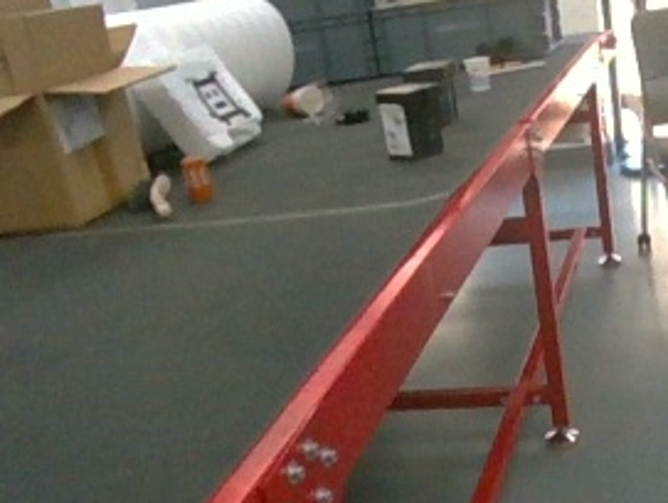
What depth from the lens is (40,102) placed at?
1837 mm

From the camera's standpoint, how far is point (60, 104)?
1886 millimetres

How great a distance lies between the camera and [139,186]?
2014mm

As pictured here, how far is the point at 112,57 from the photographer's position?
6.784 feet

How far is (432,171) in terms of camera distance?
6.074 feet

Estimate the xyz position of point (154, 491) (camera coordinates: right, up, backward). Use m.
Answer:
(-0.152, -0.207, -0.856)

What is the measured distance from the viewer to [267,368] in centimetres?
106.3

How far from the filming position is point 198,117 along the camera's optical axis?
2.314m

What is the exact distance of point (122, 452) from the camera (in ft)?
3.086

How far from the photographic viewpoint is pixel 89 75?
1982 millimetres
